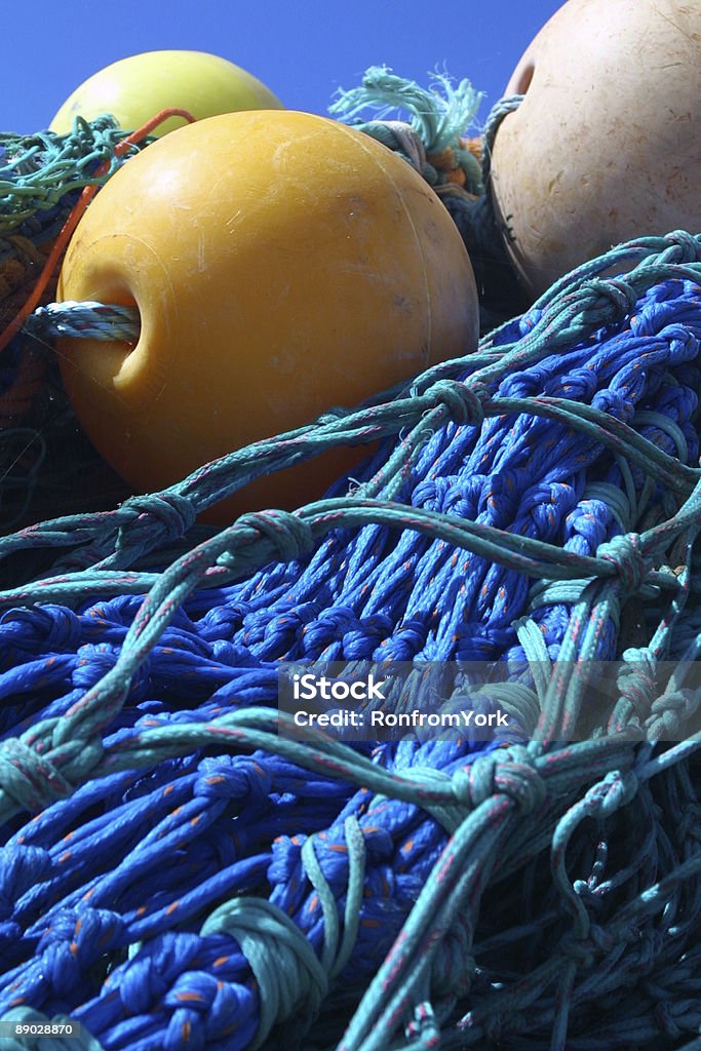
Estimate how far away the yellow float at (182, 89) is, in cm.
134.6
